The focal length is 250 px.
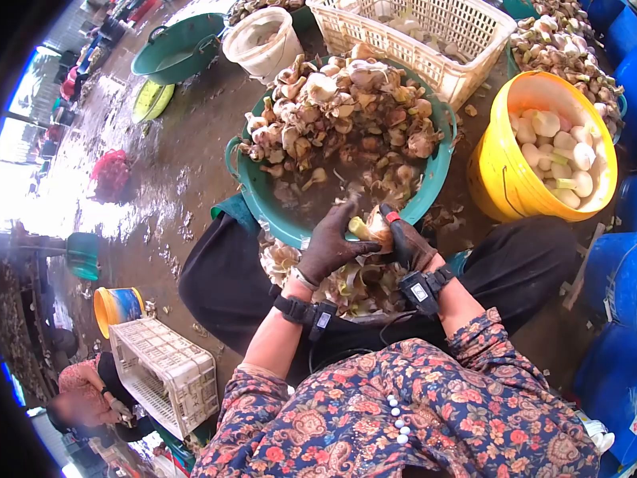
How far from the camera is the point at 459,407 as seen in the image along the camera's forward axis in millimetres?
141

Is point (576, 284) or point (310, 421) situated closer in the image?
point (310, 421)

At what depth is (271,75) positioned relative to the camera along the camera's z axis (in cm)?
72.4

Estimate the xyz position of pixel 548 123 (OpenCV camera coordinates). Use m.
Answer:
(0.452, -0.245, 0.289)

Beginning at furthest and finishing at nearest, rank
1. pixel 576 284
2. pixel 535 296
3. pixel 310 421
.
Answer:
pixel 576 284, pixel 535 296, pixel 310 421

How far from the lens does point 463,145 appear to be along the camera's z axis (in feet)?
1.973

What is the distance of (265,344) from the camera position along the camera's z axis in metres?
0.337

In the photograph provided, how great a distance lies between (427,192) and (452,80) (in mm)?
290

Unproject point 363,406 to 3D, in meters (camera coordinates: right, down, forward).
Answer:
(0.036, 0.157, 0.188)

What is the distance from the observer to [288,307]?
0.357 meters

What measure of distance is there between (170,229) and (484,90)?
1414mm

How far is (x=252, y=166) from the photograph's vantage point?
0.658 meters

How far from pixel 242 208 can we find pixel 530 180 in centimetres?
62.7

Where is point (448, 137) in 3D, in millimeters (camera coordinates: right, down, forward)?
(287, -237, 470)

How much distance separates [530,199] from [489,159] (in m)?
0.132

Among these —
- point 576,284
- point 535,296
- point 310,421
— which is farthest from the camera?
point 576,284

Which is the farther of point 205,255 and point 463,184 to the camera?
point 463,184

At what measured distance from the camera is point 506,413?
122 millimetres

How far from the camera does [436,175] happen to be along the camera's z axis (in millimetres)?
495

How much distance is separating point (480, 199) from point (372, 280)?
369mm

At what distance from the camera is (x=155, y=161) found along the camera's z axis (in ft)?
3.494

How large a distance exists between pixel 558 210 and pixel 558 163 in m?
0.154

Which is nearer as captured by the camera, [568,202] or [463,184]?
[568,202]
